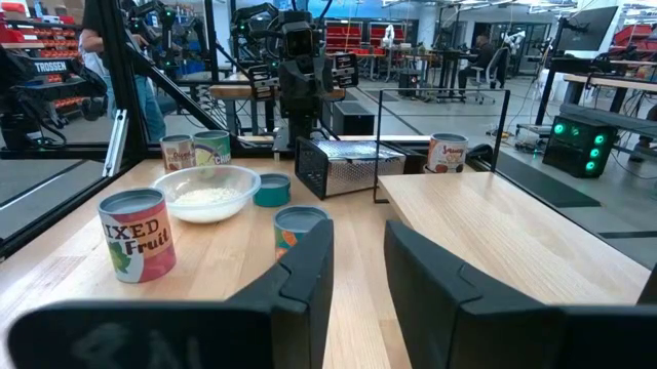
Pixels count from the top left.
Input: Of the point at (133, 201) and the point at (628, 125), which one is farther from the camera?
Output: The point at (628, 125), it's more distant.
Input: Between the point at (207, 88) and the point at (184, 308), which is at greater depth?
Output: The point at (207, 88) is further.
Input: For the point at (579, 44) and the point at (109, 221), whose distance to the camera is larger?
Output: Farther: the point at (579, 44)
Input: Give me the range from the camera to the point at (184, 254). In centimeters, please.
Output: Its depth is about 40.5 cm.
